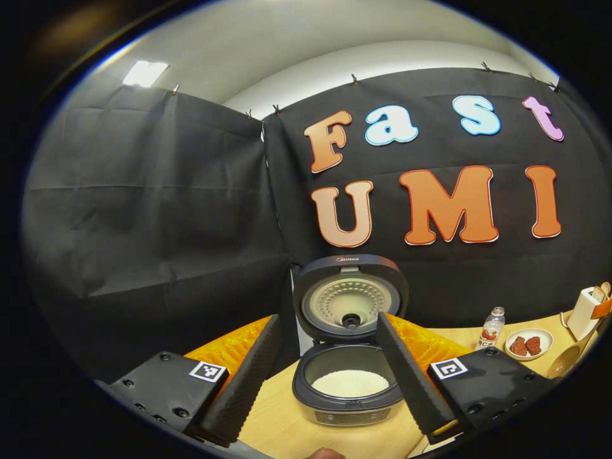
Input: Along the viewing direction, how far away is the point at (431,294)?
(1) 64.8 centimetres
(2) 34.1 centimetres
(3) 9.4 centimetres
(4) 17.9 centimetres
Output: (1)
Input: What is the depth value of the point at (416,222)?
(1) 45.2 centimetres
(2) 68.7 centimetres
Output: (2)
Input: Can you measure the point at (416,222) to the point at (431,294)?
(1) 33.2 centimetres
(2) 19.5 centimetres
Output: (1)
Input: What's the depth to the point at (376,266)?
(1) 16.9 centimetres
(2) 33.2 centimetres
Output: (2)
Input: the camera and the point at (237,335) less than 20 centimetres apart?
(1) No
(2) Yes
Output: (2)
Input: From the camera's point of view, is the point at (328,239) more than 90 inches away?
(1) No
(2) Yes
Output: (1)
